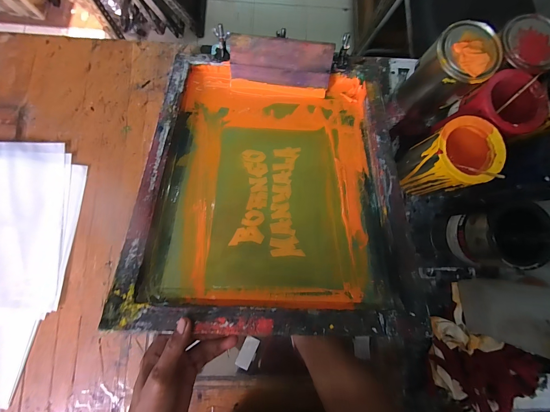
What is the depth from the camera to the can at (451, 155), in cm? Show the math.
Edges: (397, 170), (505, 145)
Real size across the line of sight ≈ 20.4 cm
Size in the image = √((505 − 397)² + (170 − 145)²) = 111 px
Focal length ≈ 260 px
Depth = focal length × real size / size in the image = 260 × 20.4 / 111 = 47.8 cm
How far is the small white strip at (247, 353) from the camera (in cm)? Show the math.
Edges: (254, 337), (240, 369)
Real size across the line of sight ≈ 6.6 cm
Size in the image = √((254 − 240)² + (369 − 337)²) = 35 px
Depth = focal length × real size / size in the image = 260 × 6.6 / 35 = 49.0 cm
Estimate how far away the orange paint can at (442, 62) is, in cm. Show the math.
Edges: (393, 97), (498, 35)
Real size across the line of sight ≈ 23.0 cm
Size in the image = √((498 − 393)² + (97 − 35)²) = 122 px
Depth = focal length × real size / size in the image = 260 × 23.0 / 122 = 49.0 cm
